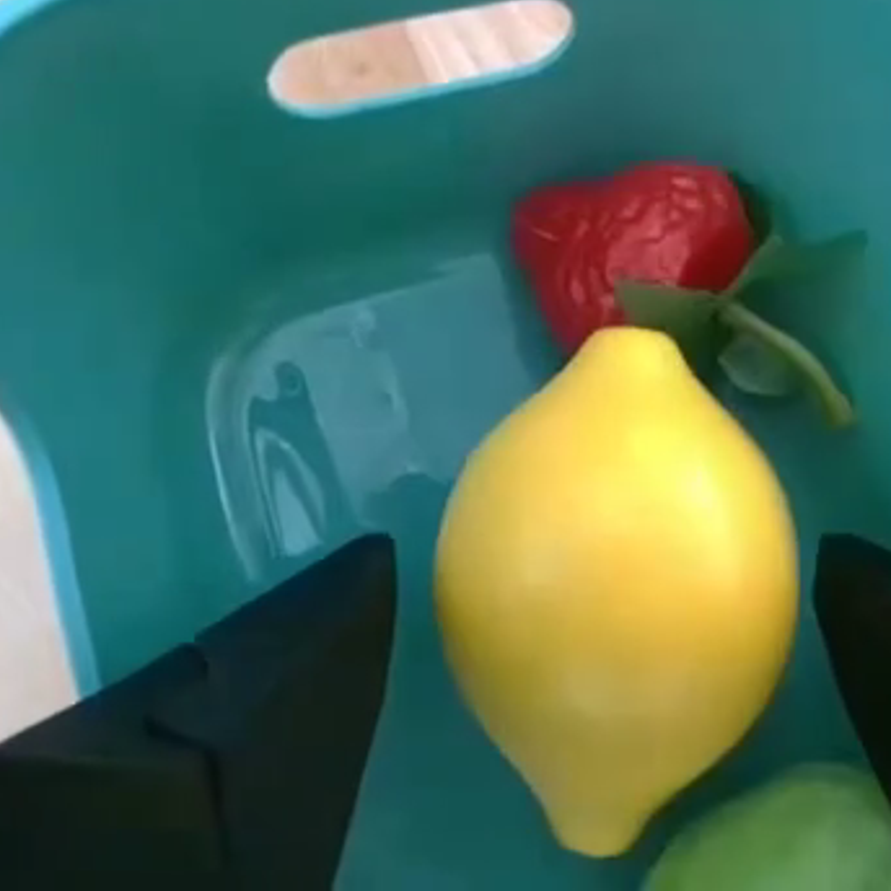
### Would shoving the yellow lemon rightward bring it closer to the middle of the picture? Return JSON.
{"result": "no"}

### Cropping away the half of the image with the light-green ball, which half would be kept, right or left? Return JSON.
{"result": "left"}

### Should a rope on the light-green ball be pulled rightwards to centre it in the frame? Return JSON.
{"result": "no"}

### To tow the red strawberry seen at x=638, y=239 closer to the centre of the photo, which side of it should the rope be tied to, left or right? Return JSON.
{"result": "left"}

### If this image were displayed normally, would the yellow lemon show up on the left or right half? Return JSON.
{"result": "right"}

